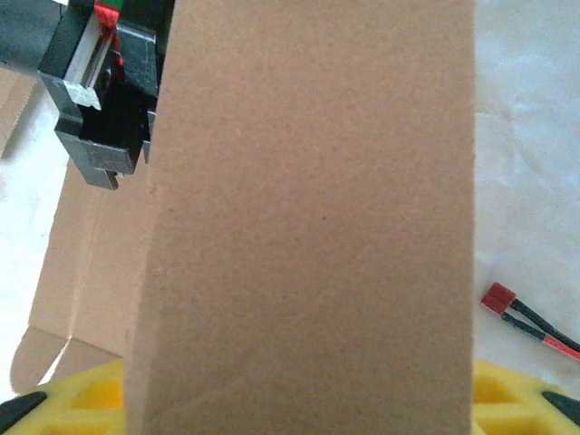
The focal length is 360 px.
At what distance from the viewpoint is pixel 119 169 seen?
109 millimetres

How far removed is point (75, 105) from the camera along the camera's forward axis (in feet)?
0.287

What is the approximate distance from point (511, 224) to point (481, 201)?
0.018 m

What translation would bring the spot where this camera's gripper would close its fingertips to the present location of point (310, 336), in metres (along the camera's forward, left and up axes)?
(-0.042, -0.002, 0.019)

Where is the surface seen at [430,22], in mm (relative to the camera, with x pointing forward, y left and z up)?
(60, -24, 34)

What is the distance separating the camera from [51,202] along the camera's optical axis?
305 mm

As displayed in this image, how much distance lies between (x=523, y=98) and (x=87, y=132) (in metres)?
0.204

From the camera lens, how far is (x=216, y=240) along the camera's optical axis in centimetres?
5.4

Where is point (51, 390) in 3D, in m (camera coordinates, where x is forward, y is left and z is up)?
(0.065, 0.044, -0.031)

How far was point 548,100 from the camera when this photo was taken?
0.599 feet

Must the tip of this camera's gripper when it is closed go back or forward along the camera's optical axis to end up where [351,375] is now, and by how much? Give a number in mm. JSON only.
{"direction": "back", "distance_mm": 43}

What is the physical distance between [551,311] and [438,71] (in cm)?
16.6

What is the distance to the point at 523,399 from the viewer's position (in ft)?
0.202

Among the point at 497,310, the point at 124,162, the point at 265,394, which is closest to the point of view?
the point at 265,394

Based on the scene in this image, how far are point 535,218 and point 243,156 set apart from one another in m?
0.179

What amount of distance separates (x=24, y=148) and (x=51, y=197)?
2.58 inches

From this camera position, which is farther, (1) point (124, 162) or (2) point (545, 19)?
(2) point (545, 19)

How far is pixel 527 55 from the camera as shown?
188 mm

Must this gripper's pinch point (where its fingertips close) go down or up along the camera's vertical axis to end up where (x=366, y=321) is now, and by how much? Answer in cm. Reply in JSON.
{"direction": "up", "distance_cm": 2.1}

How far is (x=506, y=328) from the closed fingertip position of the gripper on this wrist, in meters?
0.137

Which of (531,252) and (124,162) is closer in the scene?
(124,162)

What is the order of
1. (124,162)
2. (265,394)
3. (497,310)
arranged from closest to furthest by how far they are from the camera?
(265,394), (124,162), (497,310)

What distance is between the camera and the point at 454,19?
60 mm

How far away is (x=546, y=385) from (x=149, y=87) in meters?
0.112

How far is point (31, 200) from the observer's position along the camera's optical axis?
12.37 inches

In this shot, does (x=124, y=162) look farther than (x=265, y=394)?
Yes

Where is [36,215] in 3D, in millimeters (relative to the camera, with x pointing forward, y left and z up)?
(309, 222, 5)
